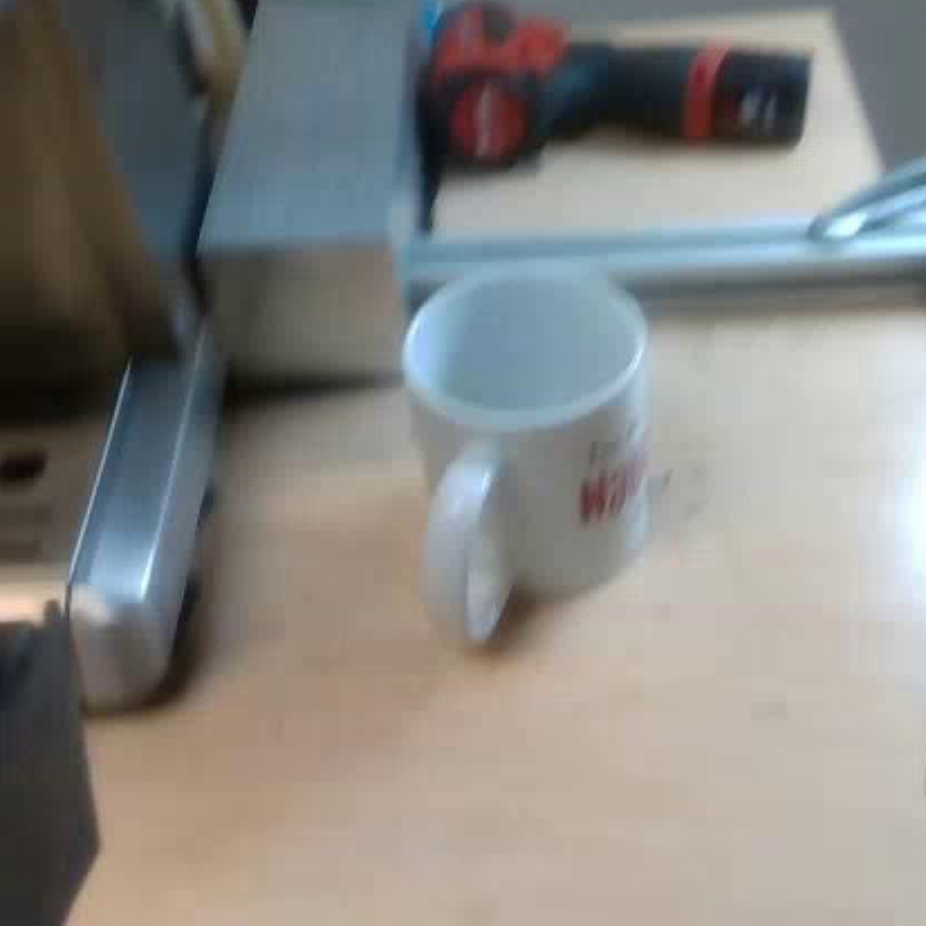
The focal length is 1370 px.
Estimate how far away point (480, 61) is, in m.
0.667
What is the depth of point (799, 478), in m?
0.522
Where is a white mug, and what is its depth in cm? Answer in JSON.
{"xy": [525, 371], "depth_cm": 50.4}
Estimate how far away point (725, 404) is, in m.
0.555
